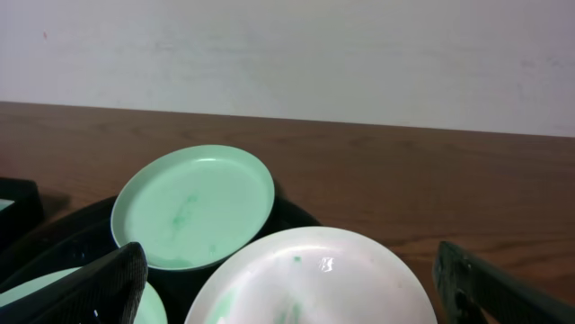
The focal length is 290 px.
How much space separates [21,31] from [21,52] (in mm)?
54

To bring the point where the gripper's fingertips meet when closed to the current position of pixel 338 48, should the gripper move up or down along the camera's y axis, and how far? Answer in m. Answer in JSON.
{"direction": "up", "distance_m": 0.238}

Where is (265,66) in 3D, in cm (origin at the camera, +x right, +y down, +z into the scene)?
(-3.8, -18.5, 57.0)

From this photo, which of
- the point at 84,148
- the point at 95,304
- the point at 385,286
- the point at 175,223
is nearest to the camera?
the point at 95,304

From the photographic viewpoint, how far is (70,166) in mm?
472

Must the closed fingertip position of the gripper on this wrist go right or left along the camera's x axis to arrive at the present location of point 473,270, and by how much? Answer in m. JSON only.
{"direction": "right", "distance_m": 0.050}

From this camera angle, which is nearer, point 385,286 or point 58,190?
point 385,286

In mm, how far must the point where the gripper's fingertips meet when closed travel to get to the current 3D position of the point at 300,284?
186

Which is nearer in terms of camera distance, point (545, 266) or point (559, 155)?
point (545, 266)

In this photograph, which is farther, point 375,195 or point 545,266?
point 375,195

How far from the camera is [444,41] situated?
0.48 metres

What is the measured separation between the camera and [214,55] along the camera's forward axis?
58.1cm

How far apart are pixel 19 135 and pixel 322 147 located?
1.971ft

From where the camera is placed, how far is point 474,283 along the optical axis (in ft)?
0.25

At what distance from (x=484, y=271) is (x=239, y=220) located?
0.28 m

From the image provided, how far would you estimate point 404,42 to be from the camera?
497 mm

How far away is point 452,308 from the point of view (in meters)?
0.09

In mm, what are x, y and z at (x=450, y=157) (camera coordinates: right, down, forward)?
(267, -5, 467)

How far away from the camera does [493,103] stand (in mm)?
516

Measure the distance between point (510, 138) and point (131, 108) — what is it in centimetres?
79.2

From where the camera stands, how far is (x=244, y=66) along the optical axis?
0.58 meters

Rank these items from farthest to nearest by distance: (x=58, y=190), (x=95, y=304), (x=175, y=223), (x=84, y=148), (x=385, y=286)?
1. (x=84, y=148)
2. (x=58, y=190)
3. (x=175, y=223)
4. (x=385, y=286)
5. (x=95, y=304)

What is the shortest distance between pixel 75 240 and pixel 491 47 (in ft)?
2.15

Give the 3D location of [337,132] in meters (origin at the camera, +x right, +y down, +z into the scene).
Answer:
(0.099, -0.053, 0.554)

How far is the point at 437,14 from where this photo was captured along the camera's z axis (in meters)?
0.47

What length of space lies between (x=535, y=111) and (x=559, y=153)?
0.271 ft

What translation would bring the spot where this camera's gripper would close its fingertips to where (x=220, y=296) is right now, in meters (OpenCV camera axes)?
(-0.055, 0.082, 0.155)
